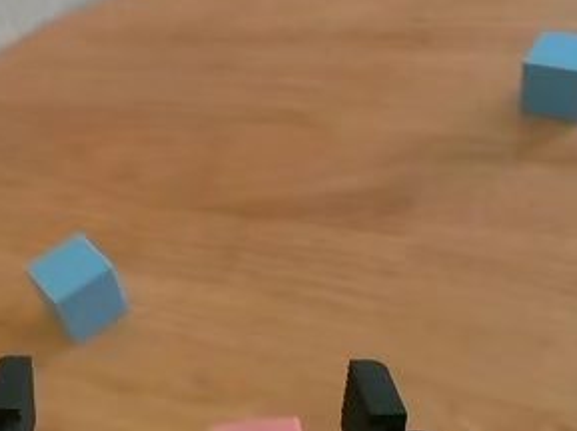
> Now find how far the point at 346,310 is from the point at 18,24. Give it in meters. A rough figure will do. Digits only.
0.36
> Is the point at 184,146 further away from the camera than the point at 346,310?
Yes.
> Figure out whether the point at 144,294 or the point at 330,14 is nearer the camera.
point at 144,294
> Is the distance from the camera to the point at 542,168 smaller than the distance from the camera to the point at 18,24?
Yes.
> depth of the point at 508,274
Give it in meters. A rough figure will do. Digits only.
0.35
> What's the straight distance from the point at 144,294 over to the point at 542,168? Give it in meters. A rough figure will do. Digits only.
0.20
